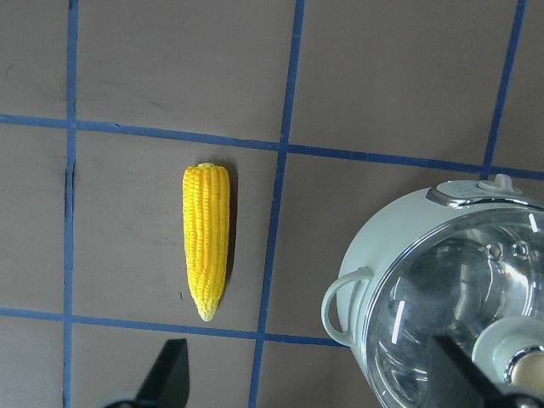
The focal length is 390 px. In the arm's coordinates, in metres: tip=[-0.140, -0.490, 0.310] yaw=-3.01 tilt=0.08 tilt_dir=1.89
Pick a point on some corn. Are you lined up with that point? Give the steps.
Corn: pixel (206, 184)
Where the gripper would land: (280, 206)
Error right in the image ≈ -0.079 m
Error up in the image ≈ 0.033 m
Image right, in the arm's axes = (cos(yaw), sin(yaw)) = (cos(-3.01), sin(-3.01)) = (-0.991, -0.131)
Image up, in the arm's axes = (-sin(yaw), cos(yaw)) = (0.131, -0.991)
Move = error right × image right + error up × image up = -0.079 × (-0.991, -0.131) + 0.033 × (0.131, -0.991) = (0.083, -0.022) m
Target = tip + move = (-0.140, -0.490) + (0.083, -0.022) = (-0.057, -0.512) m
Length of the move = √(0.083² + (-0.022)²) = 0.086 m
Lined up (within 0.02 m)? 0.086 ≥ 0.02, so no
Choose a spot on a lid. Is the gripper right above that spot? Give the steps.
Lid: pixel (473, 274)
Where the gripper would land: (280, 206)
Error right in the image ≈ 0.213 m
Error up in the image ≈ -0.071 m
Image right, in the arm's axes = (cos(yaw), sin(yaw)) = (cos(-3.01), sin(-3.01)) = (-0.991, -0.131)
Image up, in the arm's axes = (-sin(yaw), cos(yaw)) = (0.131, -0.991)
Move = error right × image right + error up × image up = 0.213 × (-0.991, -0.131) + (-0.071) × (0.131, -0.991) = (-0.220, 0.042) m
Target = tip + move = (-0.140, -0.490) + (-0.220, 0.042) = (-0.360, -0.448) m
Length of the move = √((-0.220)² + 0.042²) = 0.224 m
Lined up (within 0.02 m)? 0.224 ≥ 0.02, so no
